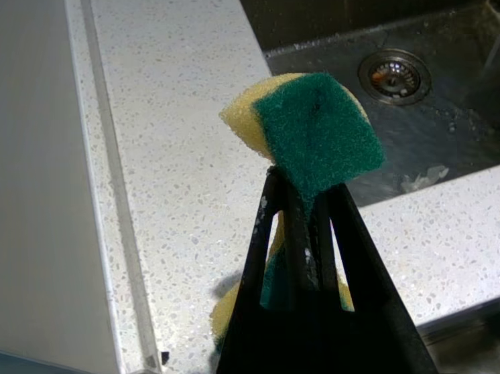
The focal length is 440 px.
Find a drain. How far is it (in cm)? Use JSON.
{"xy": [393, 71], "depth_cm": 71.6}
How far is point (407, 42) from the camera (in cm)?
74.5
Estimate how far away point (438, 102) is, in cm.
68.8
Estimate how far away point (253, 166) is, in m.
0.356
